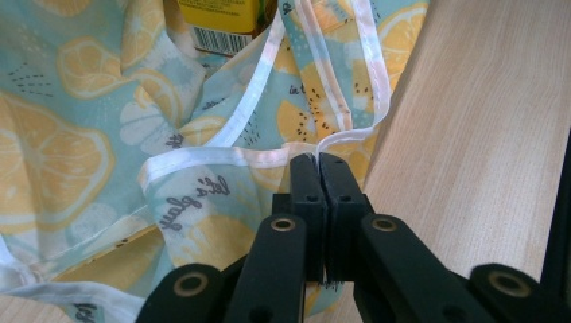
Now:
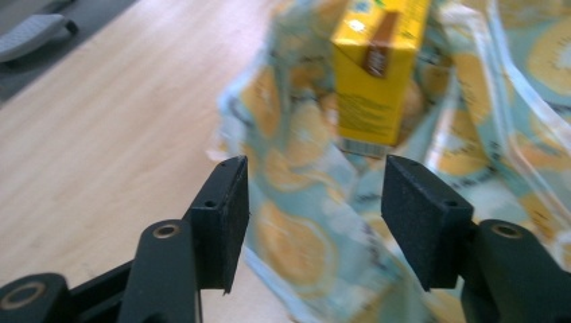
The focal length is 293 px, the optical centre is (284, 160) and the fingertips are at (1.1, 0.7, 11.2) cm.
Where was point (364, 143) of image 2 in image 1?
[217, 33]
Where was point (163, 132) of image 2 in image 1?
out of view
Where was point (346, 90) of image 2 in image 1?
out of view
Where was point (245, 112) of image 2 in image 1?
out of view
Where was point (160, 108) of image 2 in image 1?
out of view
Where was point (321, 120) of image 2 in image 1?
[157, 3]
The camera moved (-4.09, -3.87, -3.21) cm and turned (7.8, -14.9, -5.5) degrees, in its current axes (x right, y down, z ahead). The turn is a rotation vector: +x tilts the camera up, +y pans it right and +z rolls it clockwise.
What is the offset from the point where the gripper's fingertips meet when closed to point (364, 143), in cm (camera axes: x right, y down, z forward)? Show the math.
Same point in image 1: (217, 33)
Lens distortion: small
Corrected for the turn = (217, 33) rotated by (-7.8, 14.9, 5.5) degrees = (305, 78)
Parallax in y = 78 - 143 = -65 px
Pixels from centre = 78 - 160 = -82 px
Depth = (focal length * move down - pixels from centre * move ahead) / parallax = (293 * (-3.87) - (-82) * (-3.21)) / (-65) = (-1133.91 - 263.22) / (-65) = -1397.13 / (-65) = 21.5 cm
Right of the camera = (x - centre x) * depth / focal length = (364 - 284) * 21.5 / 293 = 5.9 cm
Down from the camera = (y - centre y) * depth / focal length = (143 - 160) * 21.5 / 293 = -1.2 cm
From the fingertips = (right, down, depth) - fingertips = (5.9, -1.2, 21.5) - (1.1, 0.7, 11.2) = (4.8, -1.9, 10.3) cm
Would closing now pinch that exact spot? no
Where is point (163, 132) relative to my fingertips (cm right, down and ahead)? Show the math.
Same point in image 1: out of view, so can't triangulate
Depth by eye ≈ 28.0 cm
Right of the camera = (x - centre x) * depth / focal length = (163 - 284) * 28.0 / 293 = -11.6 cm
Down from the camera = (y - centre y) * depth / focal length = (132 - 160) * 28.0 / 293 = -2.7 cm
From the fingertips = (right, down, depth) - fingertips = (-11.6, -2.7, 28.0) - (1.1, 0.7, 11.2) = (-12.7, -3.4, 16.8) cm
Would closing now pinch that exact spot? no
